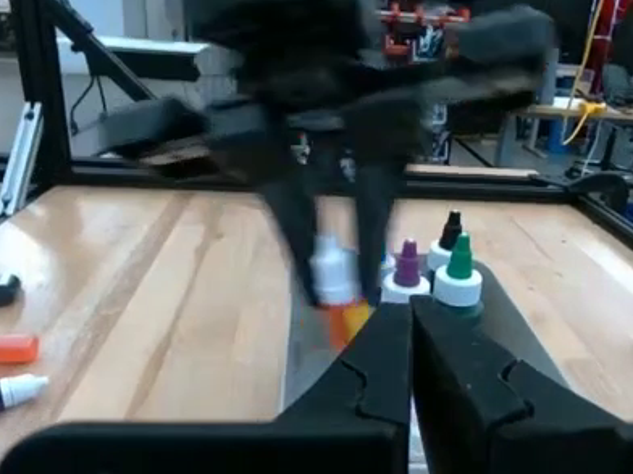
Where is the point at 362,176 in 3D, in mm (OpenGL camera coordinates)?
(18, 24, -206)

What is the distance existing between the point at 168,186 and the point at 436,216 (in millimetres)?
358

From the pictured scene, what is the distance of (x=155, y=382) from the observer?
36.0cm

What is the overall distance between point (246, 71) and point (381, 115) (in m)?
0.06

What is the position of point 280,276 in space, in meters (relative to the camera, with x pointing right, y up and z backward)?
(-0.033, -0.037, -0.503)

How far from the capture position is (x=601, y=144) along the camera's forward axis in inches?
138.58

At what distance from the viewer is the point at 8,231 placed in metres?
0.57

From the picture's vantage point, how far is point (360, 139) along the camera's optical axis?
20.4 cm

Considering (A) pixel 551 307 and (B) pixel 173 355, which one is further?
(A) pixel 551 307

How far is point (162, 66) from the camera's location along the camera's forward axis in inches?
138.34

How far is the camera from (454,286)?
29.6cm

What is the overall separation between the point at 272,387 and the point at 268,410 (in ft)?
0.07

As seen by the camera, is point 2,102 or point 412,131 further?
point 2,102

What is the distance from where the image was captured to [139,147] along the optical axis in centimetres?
22.1

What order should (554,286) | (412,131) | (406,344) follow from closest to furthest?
1. (406,344)
2. (412,131)
3. (554,286)

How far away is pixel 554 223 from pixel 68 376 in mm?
576

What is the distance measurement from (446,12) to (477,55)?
2118mm

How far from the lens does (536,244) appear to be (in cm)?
59.6

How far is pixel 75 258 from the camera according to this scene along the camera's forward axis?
52.3 cm

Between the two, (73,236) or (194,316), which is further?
(73,236)

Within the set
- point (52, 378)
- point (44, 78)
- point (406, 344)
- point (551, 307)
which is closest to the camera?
point (406, 344)

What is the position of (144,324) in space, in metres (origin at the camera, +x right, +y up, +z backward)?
(-0.133, -0.069, -0.422)

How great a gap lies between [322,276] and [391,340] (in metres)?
0.13
